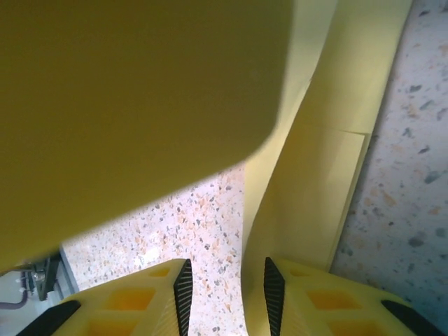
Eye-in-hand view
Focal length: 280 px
**How far off is the paper at (308, 196) from the fingertips in each gripper direction, in inches? Use signs: + is right and up and forward.**
(+1.0, +1.0, +0.4)

